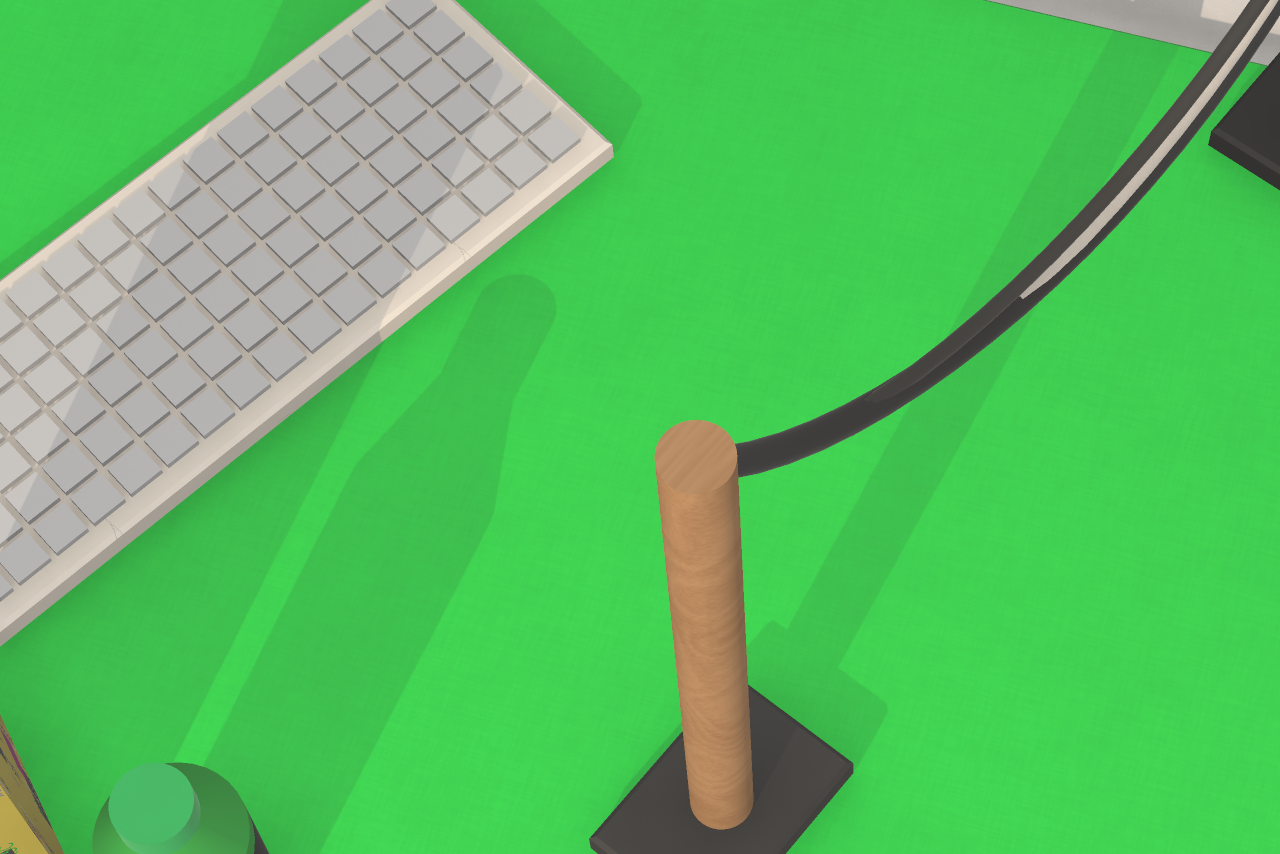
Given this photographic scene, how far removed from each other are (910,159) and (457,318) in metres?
0.206

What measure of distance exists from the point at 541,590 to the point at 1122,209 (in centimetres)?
28.1

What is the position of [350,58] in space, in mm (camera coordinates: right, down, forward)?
(-126, -160, 1298)

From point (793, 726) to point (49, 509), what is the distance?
1.033 feet

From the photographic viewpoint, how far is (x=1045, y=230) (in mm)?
1262

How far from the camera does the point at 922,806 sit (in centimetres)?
115.0

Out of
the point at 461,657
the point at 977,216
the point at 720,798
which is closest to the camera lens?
the point at 720,798

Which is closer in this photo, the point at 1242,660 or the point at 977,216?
the point at 1242,660

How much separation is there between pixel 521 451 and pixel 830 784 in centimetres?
19.5

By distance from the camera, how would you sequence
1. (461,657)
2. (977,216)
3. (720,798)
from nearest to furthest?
(720,798), (461,657), (977,216)

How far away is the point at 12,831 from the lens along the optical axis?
1.047 metres

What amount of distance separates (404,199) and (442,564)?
165mm

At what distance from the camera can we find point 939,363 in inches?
40.07

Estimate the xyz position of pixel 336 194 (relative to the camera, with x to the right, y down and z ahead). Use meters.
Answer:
(-0.129, -0.099, 1.271)

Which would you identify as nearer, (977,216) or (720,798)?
(720,798)

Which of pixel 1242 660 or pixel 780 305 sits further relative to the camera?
pixel 780 305

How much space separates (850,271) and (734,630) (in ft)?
1.054

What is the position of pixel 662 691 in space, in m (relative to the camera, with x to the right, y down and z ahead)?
(0.009, 0.104, 1.177)

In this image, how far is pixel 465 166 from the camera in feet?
4.169

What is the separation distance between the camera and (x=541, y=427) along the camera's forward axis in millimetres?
1232

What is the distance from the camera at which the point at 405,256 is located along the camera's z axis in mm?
1252

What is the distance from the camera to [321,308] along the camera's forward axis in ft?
4.078

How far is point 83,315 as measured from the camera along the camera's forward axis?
1251 mm
